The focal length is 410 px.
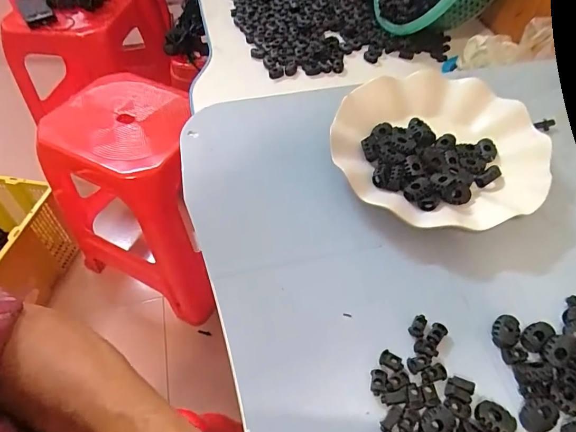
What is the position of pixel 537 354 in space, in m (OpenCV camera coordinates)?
(0.164, 0.091, 0.265)

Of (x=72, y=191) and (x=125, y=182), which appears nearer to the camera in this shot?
(x=125, y=182)

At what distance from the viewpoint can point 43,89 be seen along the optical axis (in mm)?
1796

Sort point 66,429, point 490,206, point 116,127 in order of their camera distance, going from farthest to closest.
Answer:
point 116,127 > point 490,206 > point 66,429

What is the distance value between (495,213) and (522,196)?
2.9cm

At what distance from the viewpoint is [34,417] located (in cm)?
24.6

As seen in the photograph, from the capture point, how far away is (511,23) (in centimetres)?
57.9

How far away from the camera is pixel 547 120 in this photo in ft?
1.28

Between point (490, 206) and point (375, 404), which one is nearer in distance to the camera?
point (375, 404)

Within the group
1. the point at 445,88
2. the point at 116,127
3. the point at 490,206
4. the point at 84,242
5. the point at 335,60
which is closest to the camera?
the point at 490,206

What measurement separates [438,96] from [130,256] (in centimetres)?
79.4

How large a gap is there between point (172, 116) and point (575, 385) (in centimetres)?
74.0

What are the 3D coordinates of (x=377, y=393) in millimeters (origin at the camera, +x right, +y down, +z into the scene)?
(56, 112, 255)

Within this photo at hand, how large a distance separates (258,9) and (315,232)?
1.337ft

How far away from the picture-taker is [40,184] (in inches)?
41.60

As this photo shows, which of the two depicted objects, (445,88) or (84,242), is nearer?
(445,88)

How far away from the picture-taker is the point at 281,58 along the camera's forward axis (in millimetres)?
584

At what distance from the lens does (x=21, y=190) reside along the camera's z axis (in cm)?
109.0

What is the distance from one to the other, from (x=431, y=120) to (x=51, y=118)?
2.641 ft

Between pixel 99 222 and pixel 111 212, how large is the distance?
57 millimetres

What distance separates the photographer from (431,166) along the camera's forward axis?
13.20 inches

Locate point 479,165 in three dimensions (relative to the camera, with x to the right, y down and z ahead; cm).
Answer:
(16.4, -4.4, 34.7)

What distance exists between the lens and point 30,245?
1.09m
